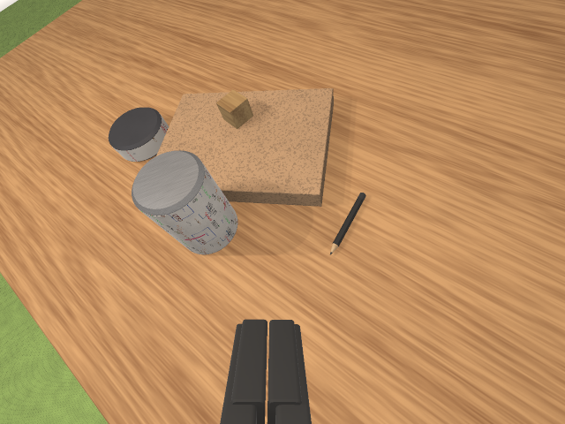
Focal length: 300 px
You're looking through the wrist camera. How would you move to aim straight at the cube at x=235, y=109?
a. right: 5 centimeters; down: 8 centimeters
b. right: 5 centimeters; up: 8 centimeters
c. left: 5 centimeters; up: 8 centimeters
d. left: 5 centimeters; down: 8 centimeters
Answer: c. left: 5 centimeters; up: 8 centimeters
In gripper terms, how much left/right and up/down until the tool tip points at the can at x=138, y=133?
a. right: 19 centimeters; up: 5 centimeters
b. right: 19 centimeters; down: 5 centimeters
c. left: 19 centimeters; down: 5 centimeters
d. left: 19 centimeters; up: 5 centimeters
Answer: d. left: 19 centimeters; up: 5 centimeters
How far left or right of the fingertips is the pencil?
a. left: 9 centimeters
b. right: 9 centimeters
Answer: b. right: 9 centimeters
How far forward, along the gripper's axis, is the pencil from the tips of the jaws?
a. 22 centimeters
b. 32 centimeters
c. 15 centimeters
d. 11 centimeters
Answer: a. 22 centimeters
